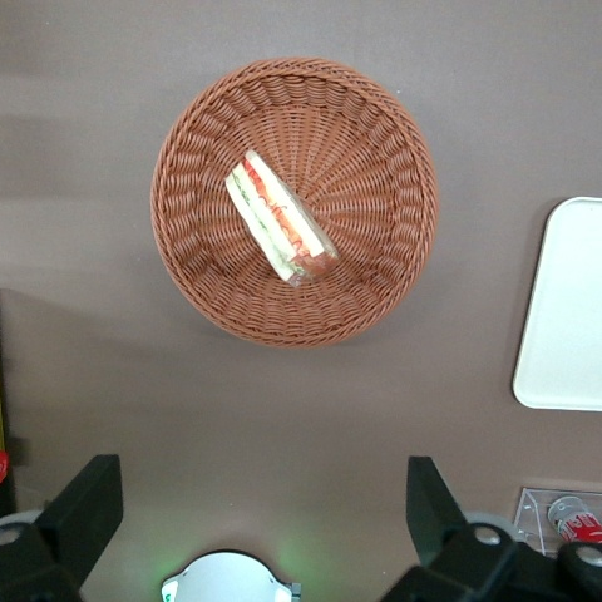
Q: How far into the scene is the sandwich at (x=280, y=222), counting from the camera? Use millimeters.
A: 456 mm
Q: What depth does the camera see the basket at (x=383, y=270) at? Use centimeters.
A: 54.4 cm
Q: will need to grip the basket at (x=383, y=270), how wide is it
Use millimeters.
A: 290 mm
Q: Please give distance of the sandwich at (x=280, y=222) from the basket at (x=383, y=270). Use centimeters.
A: 14.6 cm
